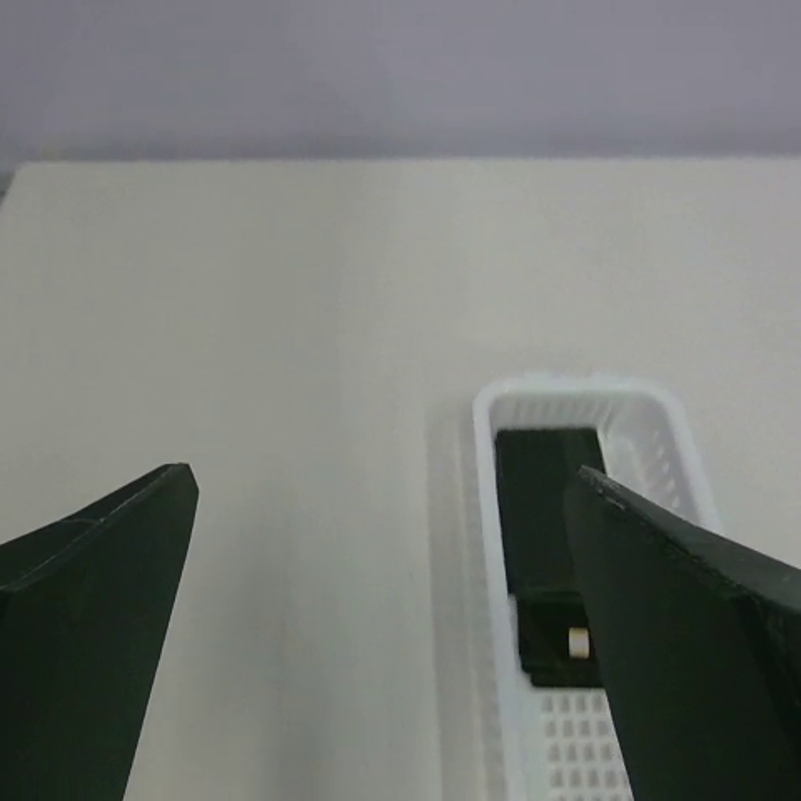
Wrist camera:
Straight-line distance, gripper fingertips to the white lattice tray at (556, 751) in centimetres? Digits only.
19.9

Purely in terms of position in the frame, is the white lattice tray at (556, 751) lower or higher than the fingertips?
lower

